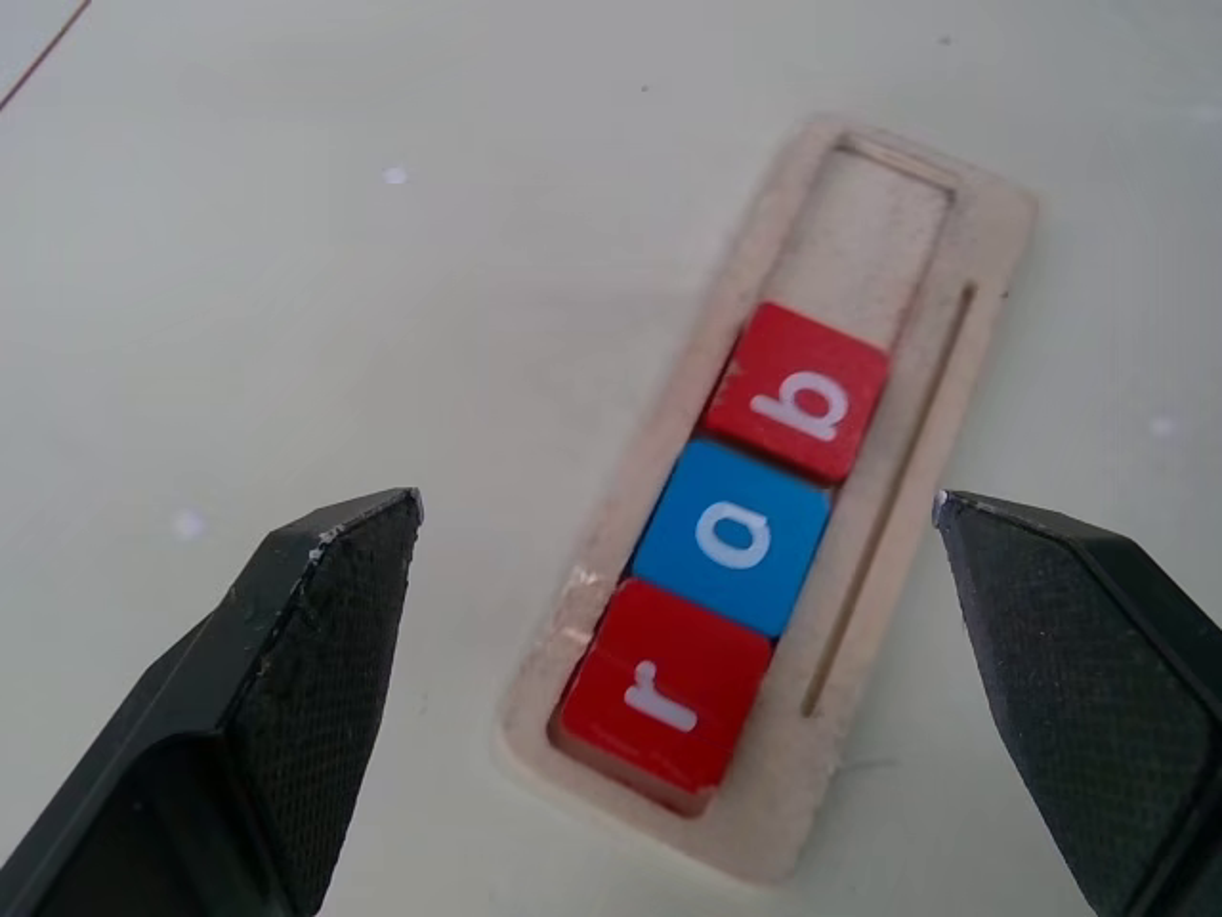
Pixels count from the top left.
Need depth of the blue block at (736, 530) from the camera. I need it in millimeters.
146 mm
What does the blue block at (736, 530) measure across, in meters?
0.031 m
